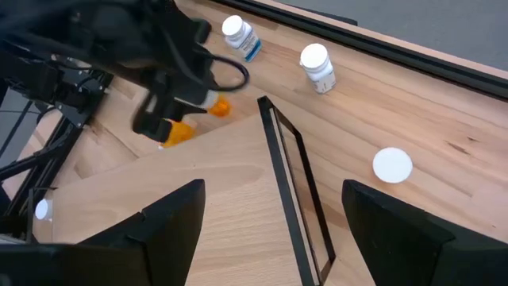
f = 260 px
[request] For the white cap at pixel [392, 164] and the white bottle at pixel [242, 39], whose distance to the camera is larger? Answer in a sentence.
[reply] Between the white cap at pixel [392, 164] and the white bottle at pixel [242, 39], the more distant from the lens is the white bottle.
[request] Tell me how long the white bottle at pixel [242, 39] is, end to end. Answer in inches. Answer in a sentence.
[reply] The longest visible dimension of the white bottle at pixel [242, 39] is 3.5 inches.
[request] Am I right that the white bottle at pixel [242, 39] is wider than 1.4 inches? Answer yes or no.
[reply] Yes.
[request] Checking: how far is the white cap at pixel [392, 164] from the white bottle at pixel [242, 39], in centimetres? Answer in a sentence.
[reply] A straight line from the white cap at pixel [392, 164] to the white bottle at pixel [242, 39] would be 31.8 centimetres long.
